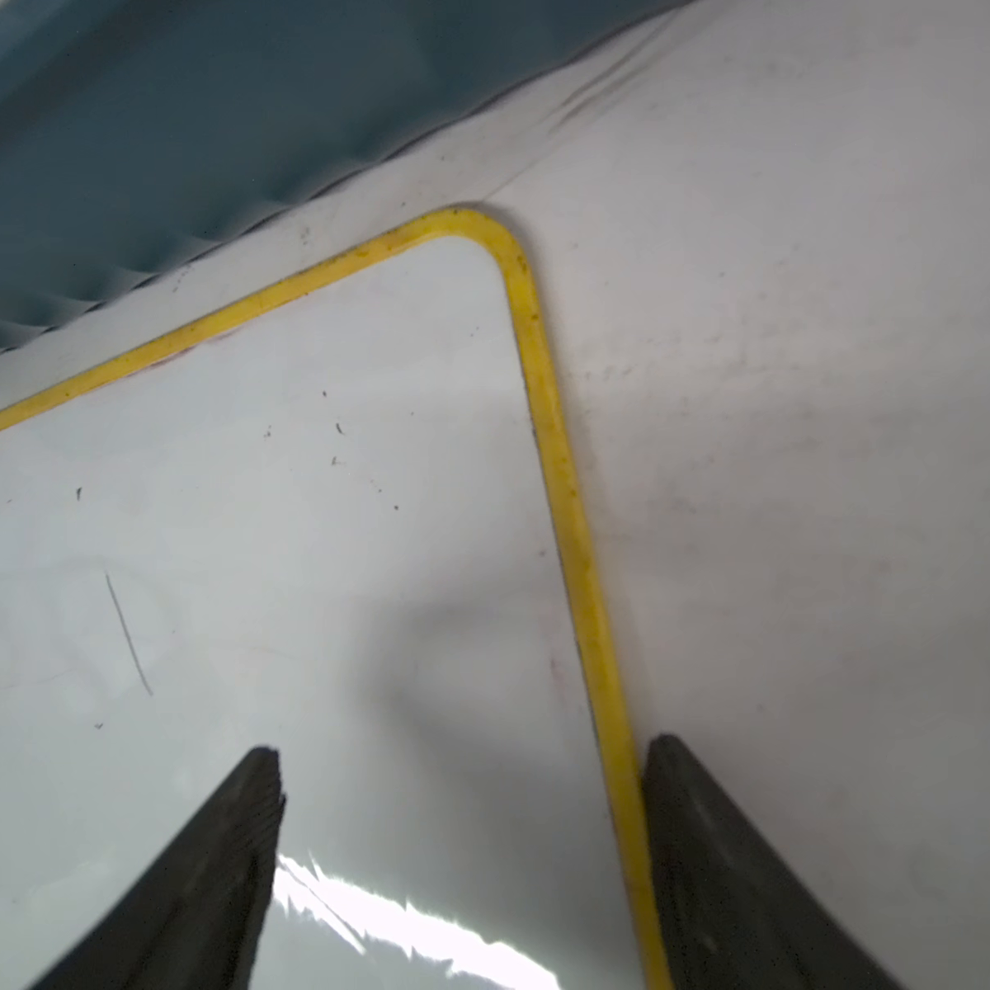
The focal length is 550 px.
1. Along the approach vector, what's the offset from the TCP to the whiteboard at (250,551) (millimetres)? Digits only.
54
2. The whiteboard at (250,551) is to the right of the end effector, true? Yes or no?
No.
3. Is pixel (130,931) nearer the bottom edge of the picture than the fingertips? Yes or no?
Yes.
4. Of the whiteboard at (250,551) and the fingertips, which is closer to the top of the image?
The whiteboard at (250,551).
